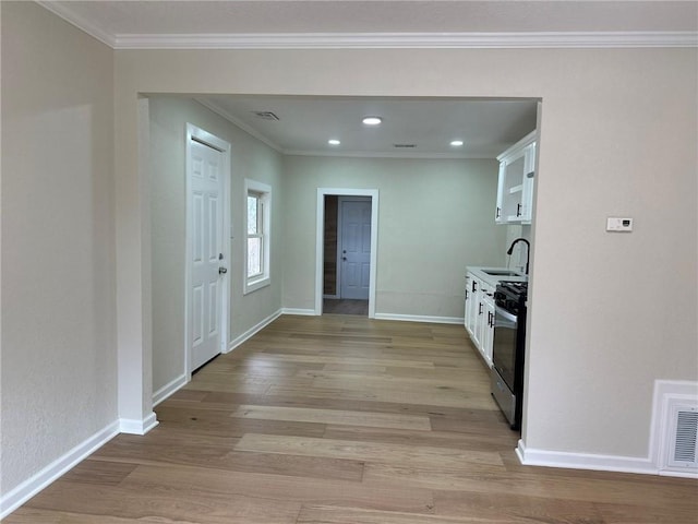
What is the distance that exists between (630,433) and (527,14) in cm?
240

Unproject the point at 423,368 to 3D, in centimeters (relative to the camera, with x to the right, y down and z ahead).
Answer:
(76, 108, 425)

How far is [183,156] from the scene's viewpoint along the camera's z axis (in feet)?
11.3

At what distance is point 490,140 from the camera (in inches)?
198

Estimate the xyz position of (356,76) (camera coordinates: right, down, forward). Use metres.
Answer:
(0.04, -1.08, 2.45)

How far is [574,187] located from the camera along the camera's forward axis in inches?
94.3

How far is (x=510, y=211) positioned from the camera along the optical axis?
16.0 feet

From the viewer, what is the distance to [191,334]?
3762mm

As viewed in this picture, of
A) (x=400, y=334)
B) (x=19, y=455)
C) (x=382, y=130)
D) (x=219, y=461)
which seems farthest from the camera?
(x=400, y=334)

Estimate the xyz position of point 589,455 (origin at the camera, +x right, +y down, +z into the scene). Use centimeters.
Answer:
(143, 115, 249)

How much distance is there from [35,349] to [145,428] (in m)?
0.99

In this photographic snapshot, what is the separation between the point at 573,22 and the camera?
216 cm

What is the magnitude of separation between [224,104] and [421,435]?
128 inches

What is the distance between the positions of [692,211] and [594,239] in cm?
53

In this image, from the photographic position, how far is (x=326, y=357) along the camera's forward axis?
4.50m

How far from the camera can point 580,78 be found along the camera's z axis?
2.36m

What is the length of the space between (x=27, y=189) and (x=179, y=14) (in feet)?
3.84

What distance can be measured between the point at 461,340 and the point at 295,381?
8.17 ft

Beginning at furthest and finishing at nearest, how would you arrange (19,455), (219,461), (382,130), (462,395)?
1. (382,130)
2. (462,395)
3. (219,461)
4. (19,455)

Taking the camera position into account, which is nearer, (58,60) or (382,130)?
(58,60)

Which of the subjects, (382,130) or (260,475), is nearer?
(260,475)

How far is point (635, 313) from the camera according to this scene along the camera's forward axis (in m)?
2.40

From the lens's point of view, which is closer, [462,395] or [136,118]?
[136,118]
